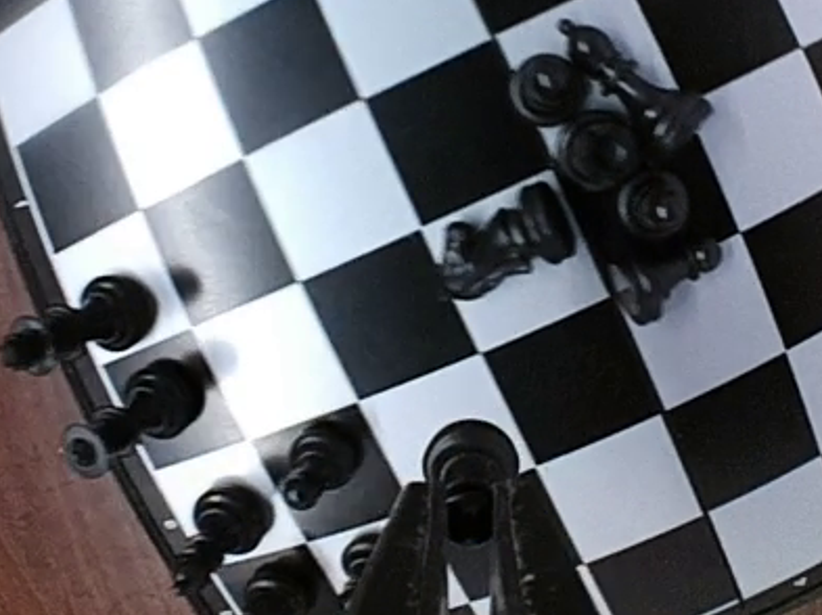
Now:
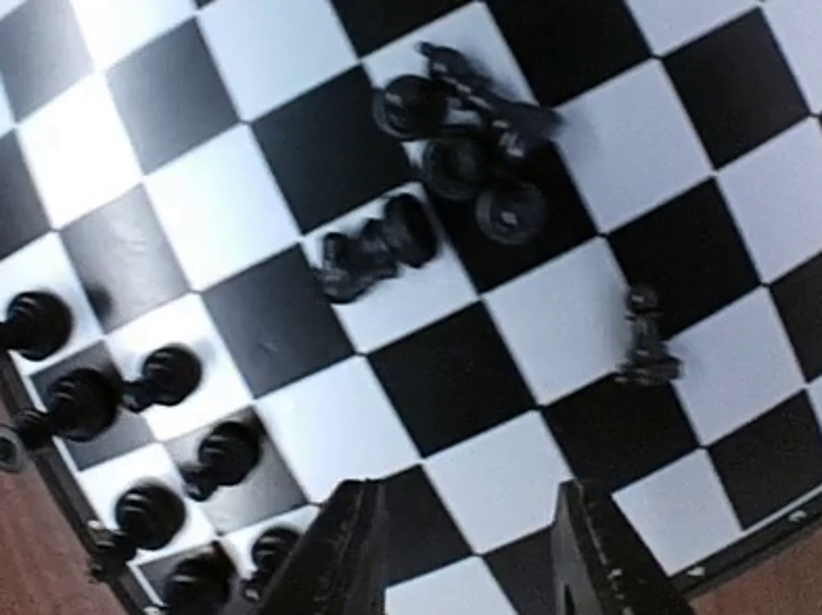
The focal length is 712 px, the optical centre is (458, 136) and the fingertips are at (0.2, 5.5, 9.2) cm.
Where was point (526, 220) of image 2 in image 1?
[676, 215]
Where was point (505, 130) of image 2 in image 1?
[656, 119]
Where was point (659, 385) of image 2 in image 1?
[786, 391]
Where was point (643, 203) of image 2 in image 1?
[782, 200]
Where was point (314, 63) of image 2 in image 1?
[441, 38]
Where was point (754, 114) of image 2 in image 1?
out of view
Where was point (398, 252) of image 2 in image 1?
[536, 245]
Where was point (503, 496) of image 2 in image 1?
[615, 504]
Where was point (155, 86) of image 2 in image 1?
[260, 57]
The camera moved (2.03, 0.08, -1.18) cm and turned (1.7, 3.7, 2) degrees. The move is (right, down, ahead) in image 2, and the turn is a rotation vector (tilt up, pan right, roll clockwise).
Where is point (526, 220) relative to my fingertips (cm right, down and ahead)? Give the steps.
Same point in image 1: (676, 215)
Lens distortion: small
Corrected for the turn = (676, 215) rotated by (-1.7, -3.7, -2) degrees = (630, 228)
Shift in x = 630 - 526 = 104 px
Pixels from centre = 630 - 458 = 172 px
Depth = (focal length × move right - pixels from centre × move ahead) / shift = (712 × 2.03 - 172 × (-1.18)) / 104 = (1445.36 - (-202.96)) / 104 = 1648.32 / 104 = 15.8 cm
Right of the camera = (x - centre x) × depth / focal length = (526 - 458) × 15.8 / 712 = 1.5 cm
Down from the camera = (y - centre y) × depth / focal length = (220 - 136) × 15.8 / 712 = 1.9 cm
Offset = (right, down, depth) - fingertips = (1.5, 1.9, 15.8) - (0.2, 5.5, 9.2) = (1.3, -3.6, 6.6) cm
Between the fingers? no
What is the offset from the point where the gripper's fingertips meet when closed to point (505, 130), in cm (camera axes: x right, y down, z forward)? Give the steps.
Same point in image 1: (656, 119)
Lens distortion: small
Corrected for the turn = (656, 119) rotated by (-1.7, -3.7, -2) degrees = (607, 134)
Shift in x = 607 - 505 = 102 px
Pixels from centre = 607 - 458 = 149 px
Depth = (focal length × move right - pixels from centre × move ahead) / shift = (712 × 2.03 - 149 × (-1.18)) / 102 = (1445.36 - (-175.82)) / 102 = 1621.18 / 102 = 15.9 cm
Right of the camera = (x - centre x) × depth / focal length = (505 - 458) × 15.9 / 712 = 1.0 cm
Down from the camera = (y - centre y) × depth / focal length = (130 - 136) × 15.9 / 712 = -0.1 cm
Offset = (right, down, depth) - fingertips = (1.0, -0.1, 15.9) - (0.2, 5.5, 9.2) = (0.8, -5.6, 6.7) cm
Between the fingers? no
